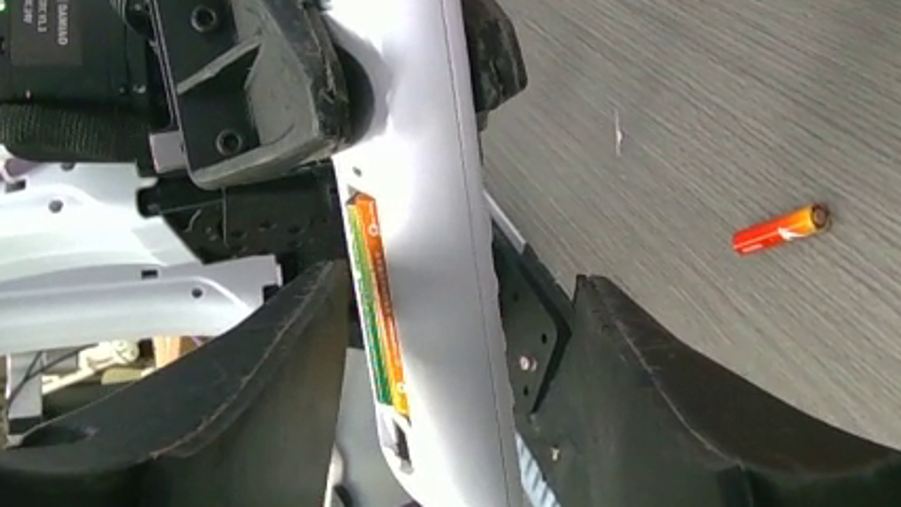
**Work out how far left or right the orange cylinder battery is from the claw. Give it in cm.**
12.5 cm to the right.

